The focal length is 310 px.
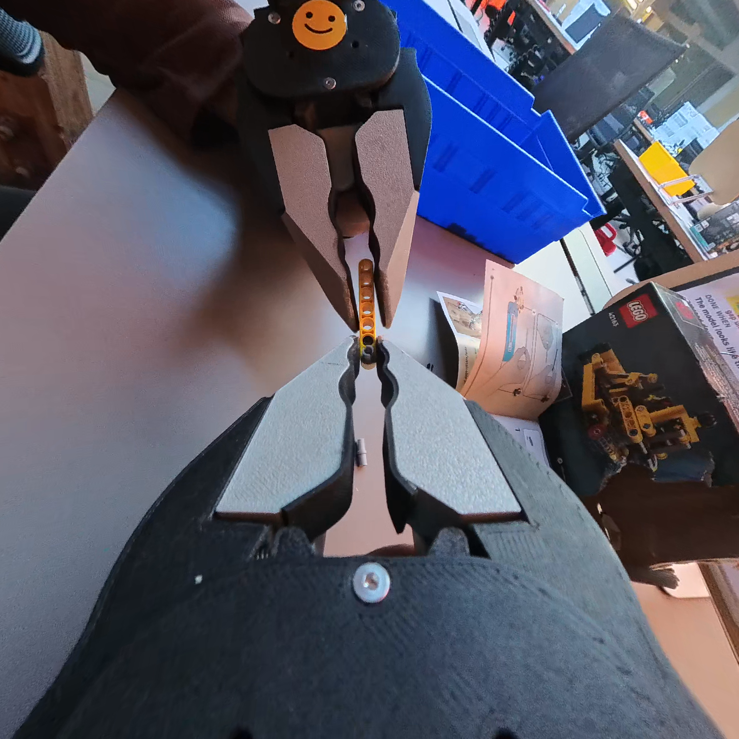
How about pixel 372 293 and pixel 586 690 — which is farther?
pixel 372 293

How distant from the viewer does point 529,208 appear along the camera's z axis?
326 millimetres

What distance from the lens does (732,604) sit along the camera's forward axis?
20.6cm

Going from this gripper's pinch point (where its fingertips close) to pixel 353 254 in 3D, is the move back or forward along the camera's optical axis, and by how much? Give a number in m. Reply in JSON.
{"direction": "forward", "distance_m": 0.112}

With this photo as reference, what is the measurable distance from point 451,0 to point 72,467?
6.194 ft

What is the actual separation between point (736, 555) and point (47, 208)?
41.2 centimetres

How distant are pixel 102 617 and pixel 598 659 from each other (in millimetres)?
74

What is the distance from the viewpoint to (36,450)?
12.3cm

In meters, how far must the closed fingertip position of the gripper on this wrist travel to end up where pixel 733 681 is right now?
0.442

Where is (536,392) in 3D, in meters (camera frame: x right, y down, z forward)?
(0.140, 0.019, 0.259)

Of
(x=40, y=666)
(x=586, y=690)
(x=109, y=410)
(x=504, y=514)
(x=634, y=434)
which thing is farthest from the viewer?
(x=634, y=434)

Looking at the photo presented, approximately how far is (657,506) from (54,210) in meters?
0.411

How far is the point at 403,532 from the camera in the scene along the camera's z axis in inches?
7.11

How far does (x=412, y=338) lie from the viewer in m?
0.257

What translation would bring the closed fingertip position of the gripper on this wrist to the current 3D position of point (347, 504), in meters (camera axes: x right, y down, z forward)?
(-0.005, 0.047, -0.077)

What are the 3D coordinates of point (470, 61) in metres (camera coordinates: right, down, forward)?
(0.121, -0.370, 0.373)

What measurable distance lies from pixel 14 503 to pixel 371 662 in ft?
0.495

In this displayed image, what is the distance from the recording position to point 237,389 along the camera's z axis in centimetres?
17.1

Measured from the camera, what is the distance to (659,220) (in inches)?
63.77

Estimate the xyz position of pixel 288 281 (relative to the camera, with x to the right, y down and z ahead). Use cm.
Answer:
(-5.7, -6.2, 21.9)

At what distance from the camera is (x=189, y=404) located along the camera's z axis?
15.7 centimetres

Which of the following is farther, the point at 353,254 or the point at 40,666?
the point at 353,254

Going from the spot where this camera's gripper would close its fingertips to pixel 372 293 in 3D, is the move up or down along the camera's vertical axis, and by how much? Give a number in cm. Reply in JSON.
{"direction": "up", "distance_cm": 2.2}

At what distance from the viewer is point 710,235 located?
154.8 cm

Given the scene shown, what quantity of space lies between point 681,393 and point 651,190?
6.698ft

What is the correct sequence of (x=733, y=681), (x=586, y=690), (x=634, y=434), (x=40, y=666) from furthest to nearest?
(x=733, y=681) → (x=634, y=434) → (x=40, y=666) → (x=586, y=690)
